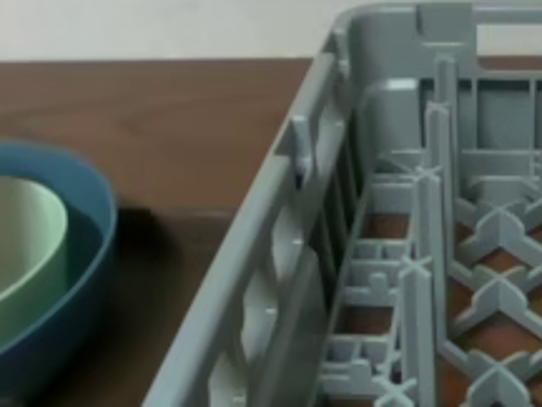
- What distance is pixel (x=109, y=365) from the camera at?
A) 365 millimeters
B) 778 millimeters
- A
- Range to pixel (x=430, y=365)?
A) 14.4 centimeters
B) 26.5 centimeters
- B
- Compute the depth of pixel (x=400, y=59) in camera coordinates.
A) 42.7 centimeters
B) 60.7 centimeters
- A
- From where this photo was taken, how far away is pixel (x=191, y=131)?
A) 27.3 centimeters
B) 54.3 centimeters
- B
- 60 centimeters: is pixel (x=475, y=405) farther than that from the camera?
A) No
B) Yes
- A
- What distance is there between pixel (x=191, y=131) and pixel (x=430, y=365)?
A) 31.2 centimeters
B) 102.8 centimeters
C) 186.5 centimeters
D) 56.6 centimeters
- A
